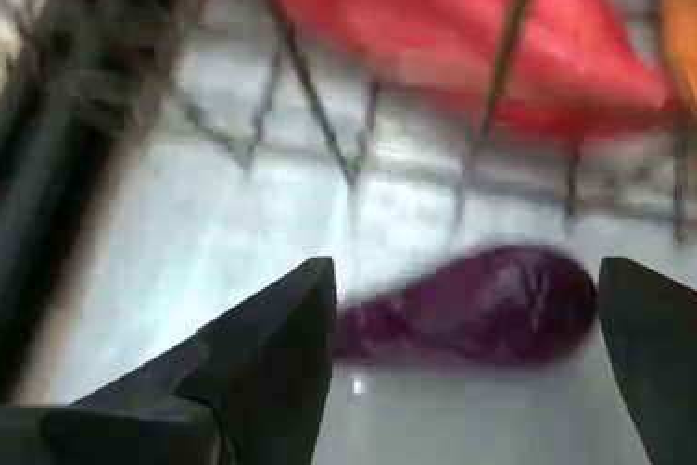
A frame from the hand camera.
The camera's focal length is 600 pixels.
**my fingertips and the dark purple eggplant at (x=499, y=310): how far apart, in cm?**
About 0.7 cm

